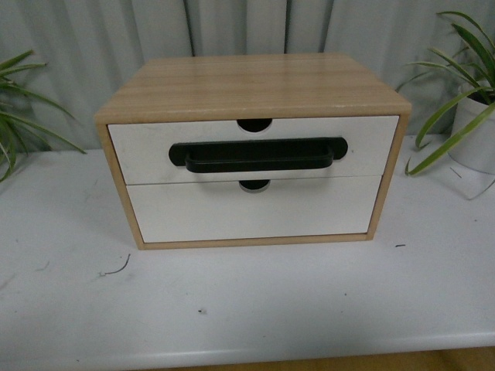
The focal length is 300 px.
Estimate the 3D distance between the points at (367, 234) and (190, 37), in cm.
47.3
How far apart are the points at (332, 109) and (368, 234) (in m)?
0.204
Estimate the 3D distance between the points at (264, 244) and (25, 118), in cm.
56.9
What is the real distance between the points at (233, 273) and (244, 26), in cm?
44.2
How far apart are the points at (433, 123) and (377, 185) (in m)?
0.307
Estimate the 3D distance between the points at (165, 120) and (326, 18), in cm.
39.2
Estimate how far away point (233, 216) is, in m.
0.369
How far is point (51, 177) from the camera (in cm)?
62.7
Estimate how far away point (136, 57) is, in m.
0.580
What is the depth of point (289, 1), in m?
0.525
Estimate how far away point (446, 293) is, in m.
0.379
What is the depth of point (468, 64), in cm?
60.3
